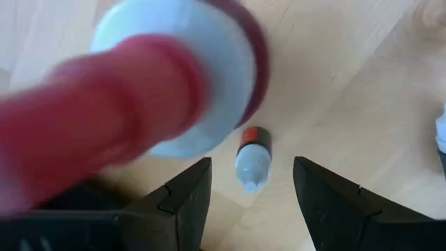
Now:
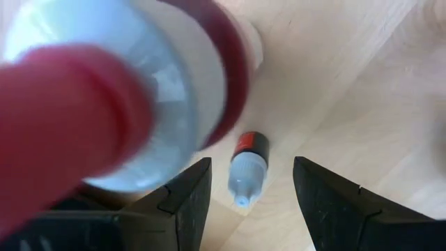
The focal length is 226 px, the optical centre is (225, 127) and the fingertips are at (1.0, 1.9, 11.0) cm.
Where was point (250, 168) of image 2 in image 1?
[256, 158]
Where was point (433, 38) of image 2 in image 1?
[422, 43]
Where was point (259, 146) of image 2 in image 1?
[263, 140]
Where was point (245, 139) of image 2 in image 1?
[250, 133]
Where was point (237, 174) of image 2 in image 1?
[244, 164]
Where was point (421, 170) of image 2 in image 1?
[410, 166]
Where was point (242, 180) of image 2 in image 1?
[248, 169]
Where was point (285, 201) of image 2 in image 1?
[287, 193]
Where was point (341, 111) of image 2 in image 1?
[337, 110]
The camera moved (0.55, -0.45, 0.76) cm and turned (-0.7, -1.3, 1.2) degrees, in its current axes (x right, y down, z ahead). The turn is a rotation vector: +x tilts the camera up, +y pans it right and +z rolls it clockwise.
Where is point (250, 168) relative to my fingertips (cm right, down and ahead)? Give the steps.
Match in image 1: (256, 158)
Lens distortion: small
Without the rotation = (256, 158) rotated by (0.7, 1.3, -1.2) degrees = (262, 155)
Shift in y = 155 - 168 = -13 px
Pixels from centre = 155 - 127 = 28 px
Depth = (focal length * move down - pixels from centre * move ahead) / shift = (226 * (-0.45) - 28 * 0.76) / (-13) = (-101.7 - 21.28) / (-13) = -122.98 / (-13) = 9.5 cm
Right of the camera = (x - centre x) * depth / focal length = (250 - 225) * 9.5 / 226 = 1.1 cm
Down from the camera = (y - centre y) * depth / focal length = (168 - 127) * 9.5 / 226 = 1.7 cm
Offset = (right, down, depth) - fingertips = (1.1, 1.7, 9.5) - (1.0, 1.9, 11.0) = (0.1, -0.2, -1.5) cm
Would closing now pinch that exact spot? yes
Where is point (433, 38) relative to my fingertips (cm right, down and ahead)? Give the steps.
Match in image 1: (422, 43)
Lens distortion: small
Without the rotation = (422, 43) rotated by (0.7, 1.3, -1.2) degrees = (430, 34)
Shift in y = 34 - 38 = -4 px, too small to triangulate
Depth by eye: about 9.4 cm
Right of the camera: about 8.8 cm
Down from the camera: about -3.7 cm
Offset = (right, down, depth) - fingertips = (8.8, -3.7, 9.4) - (1.0, 1.9, 11.0) = (7.8, -5.6, -1.6) cm
Would closing now pinch that exact spot? no
